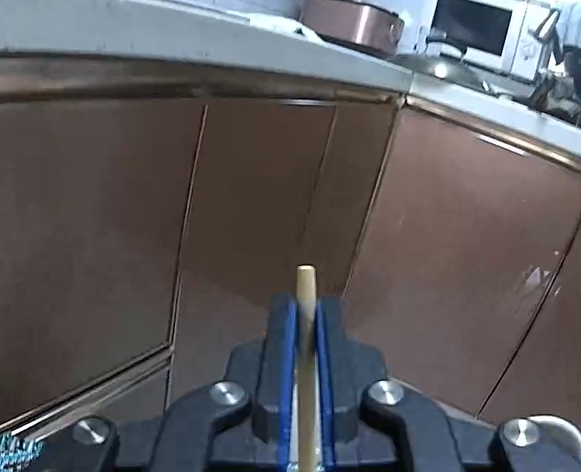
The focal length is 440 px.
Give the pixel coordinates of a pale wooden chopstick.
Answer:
(306, 425)

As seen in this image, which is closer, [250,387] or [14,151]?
[250,387]

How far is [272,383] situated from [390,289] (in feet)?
3.15

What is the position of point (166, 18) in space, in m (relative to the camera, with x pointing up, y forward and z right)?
(0.167, 0.304, -0.100)

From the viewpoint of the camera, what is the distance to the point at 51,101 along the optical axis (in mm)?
263

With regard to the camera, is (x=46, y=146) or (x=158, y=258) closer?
(x=46, y=146)

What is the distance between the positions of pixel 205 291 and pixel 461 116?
0.62 meters

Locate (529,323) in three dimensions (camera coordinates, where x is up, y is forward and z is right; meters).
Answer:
(-0.204, 0.852, 0.520)

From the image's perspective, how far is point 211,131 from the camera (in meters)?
0.43

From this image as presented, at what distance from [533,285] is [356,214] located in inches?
16.47

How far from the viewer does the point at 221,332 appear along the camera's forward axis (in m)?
0.63

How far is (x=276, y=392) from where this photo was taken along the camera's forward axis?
8.4 centimetres

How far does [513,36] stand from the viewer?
44.43 inches

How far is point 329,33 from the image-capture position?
1.21 m

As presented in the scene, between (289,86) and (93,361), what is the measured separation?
38.6 centimetres

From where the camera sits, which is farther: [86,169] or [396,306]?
[396,306]

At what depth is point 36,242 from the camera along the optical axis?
11.87 inches

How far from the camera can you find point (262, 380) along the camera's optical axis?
87 millimetres
